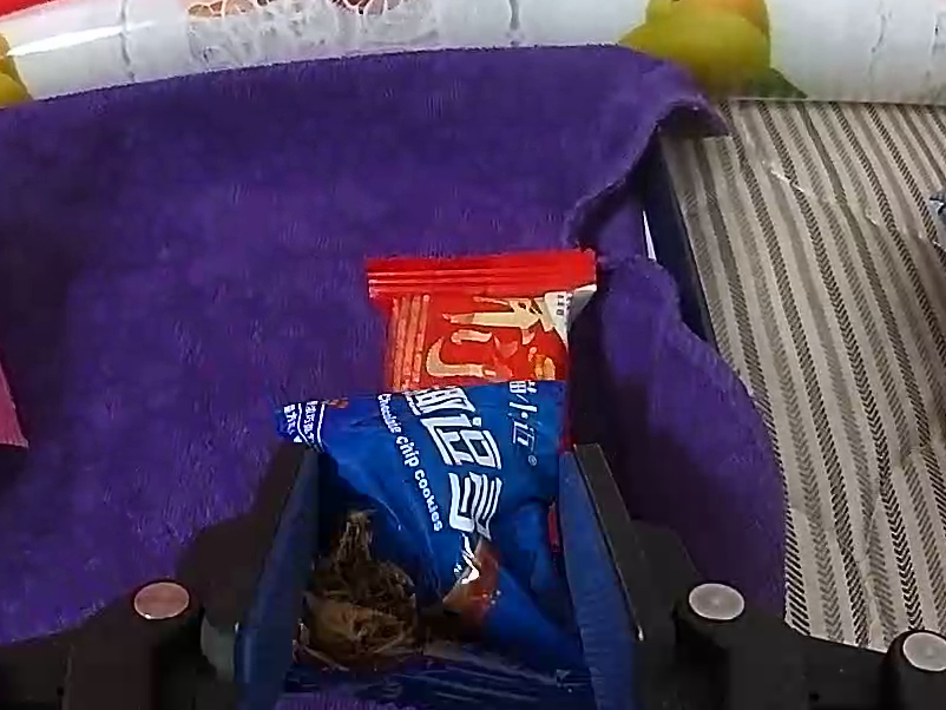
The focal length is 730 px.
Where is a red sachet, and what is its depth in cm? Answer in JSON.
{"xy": [479, 326], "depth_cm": 16.2}
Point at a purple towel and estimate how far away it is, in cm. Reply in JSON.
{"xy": [214, 231], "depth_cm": 21.3}
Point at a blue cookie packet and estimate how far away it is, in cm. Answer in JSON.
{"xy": [461, 479], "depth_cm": 11.2}
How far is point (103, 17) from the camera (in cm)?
20.8
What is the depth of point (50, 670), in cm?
6.7
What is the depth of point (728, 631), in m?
0.069
